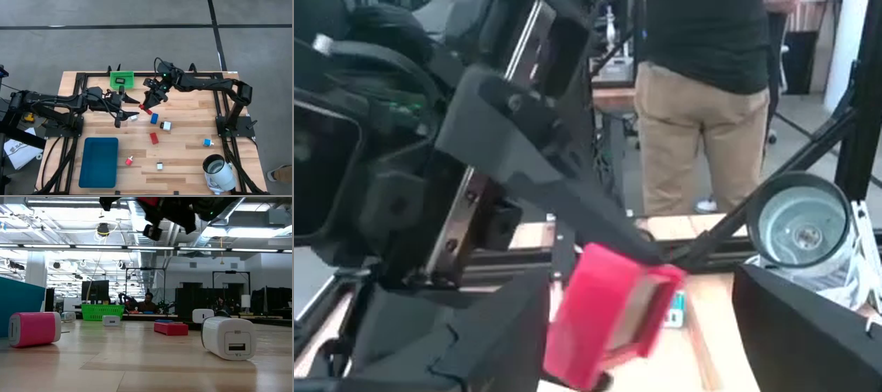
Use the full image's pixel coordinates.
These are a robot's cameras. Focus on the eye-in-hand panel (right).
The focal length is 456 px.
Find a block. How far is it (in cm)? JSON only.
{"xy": [610, 315], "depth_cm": 11.0}
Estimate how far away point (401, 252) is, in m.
0.16
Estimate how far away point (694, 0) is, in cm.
120.6
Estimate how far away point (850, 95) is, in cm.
58.8
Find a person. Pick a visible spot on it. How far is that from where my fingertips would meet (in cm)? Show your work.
Where the fingertips would meet: pixel (647, 286), depth: about 11.0 cm
Person: pixel (717, 62), depth: about 127.4 cm
Forward = object depth - fingertip depth = 127.4 - 11.0 = 116.4 cm
Right of the fingertips: about 30.3 cm
Down from the fingertips: about -42.5 cm
Straight-line distance = sqrt(forward^2 + right^2 + down^2) = sqrt(116.4^2 + 30.3^2 + (-42.5)^2) = 127.6 cm
